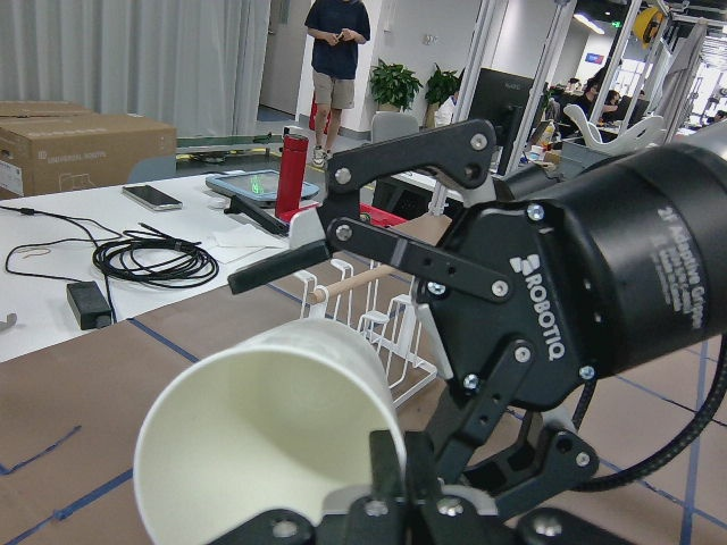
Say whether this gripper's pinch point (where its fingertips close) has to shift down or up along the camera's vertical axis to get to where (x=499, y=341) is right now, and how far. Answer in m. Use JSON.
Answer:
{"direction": "up", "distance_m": 0.033}

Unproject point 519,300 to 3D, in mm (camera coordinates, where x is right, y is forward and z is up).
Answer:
(55, 188, -9)

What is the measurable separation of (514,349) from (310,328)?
74 mm

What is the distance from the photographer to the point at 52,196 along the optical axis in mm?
1259

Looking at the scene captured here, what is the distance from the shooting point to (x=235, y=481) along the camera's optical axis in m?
0.195

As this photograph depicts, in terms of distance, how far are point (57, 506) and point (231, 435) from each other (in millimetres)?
369

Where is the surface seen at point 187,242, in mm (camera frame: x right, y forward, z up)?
(-383, 1133, 69)

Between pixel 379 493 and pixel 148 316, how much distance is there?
70.7 cm

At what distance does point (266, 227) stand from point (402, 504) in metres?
1.251

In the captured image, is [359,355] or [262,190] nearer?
[359,355]

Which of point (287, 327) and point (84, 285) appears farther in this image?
point (84, 285)

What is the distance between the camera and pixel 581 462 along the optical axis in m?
0.198

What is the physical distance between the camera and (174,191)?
4.774ft

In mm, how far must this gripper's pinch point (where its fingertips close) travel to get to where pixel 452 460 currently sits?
36

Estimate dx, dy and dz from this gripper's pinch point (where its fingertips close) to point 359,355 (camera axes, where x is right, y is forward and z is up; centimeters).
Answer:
(-1.5, 2.2, 2.9)

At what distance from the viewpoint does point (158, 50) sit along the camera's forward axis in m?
3.777

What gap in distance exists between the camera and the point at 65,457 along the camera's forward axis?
510mm

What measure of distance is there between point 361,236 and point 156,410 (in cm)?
8.6

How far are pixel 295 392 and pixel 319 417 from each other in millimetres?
14

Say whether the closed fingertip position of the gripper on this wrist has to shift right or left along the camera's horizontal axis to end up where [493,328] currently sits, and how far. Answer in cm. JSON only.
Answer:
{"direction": "right", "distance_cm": 3.3}

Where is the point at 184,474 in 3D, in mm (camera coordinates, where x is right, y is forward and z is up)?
(-62, 179, -68)

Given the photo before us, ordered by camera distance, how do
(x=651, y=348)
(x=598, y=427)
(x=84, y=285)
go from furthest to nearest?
(x=84, y=285) > (x=598, y=427) > (x=651, y=348)

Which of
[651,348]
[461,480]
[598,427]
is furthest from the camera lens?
[598,427]

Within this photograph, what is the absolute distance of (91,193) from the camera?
132.2 cm

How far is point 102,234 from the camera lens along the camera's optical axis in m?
1.131

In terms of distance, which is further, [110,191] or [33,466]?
[110,191]

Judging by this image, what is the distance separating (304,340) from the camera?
6.82 inches
